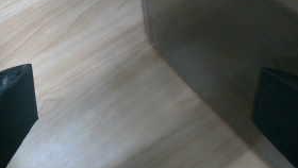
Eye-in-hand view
depth of the box wall located at 217,29
(in meters) Roughly is fine. Answer in JSON. Answer: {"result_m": 0.11}
depth of the point at 100,57
(in meters) Roughly is fine. Answer in JSON. Answer: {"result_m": 0.19}
depth of the point at 197,14
(in meters) Roughly is fine. Answer in JSON. Answer: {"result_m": 0.11}
